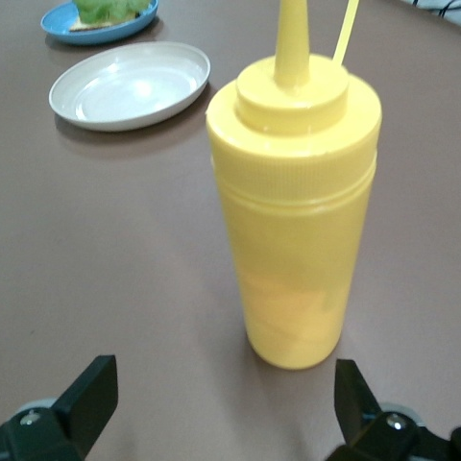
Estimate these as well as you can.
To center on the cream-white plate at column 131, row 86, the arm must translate left.
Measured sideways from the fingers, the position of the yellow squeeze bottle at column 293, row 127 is 0.022 m right.
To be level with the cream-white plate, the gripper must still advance 0.344 m.
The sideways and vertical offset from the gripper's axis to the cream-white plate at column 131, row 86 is 0.145 m left and 0.210 m up.
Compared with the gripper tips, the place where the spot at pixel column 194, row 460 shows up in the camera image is lower.
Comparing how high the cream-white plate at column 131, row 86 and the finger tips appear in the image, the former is higher.
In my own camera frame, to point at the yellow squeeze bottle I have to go up.
